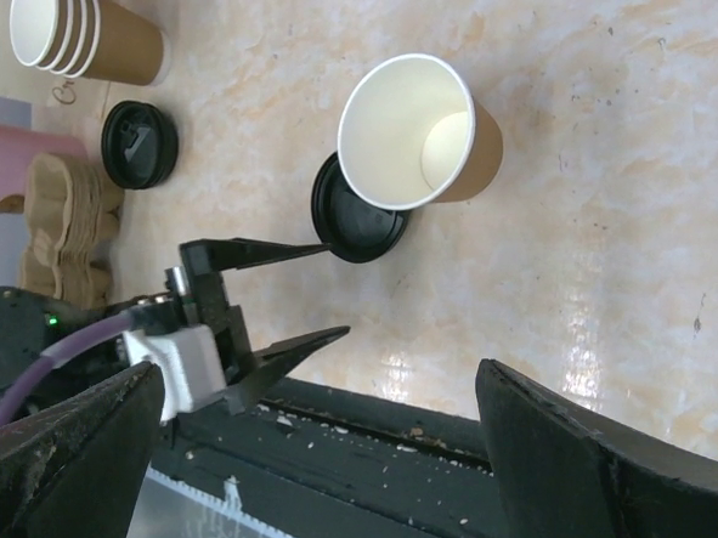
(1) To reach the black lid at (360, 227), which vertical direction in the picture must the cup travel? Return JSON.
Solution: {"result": "down"}
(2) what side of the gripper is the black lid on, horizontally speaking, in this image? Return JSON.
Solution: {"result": "right"}
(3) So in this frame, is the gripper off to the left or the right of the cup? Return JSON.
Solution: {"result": "left"}
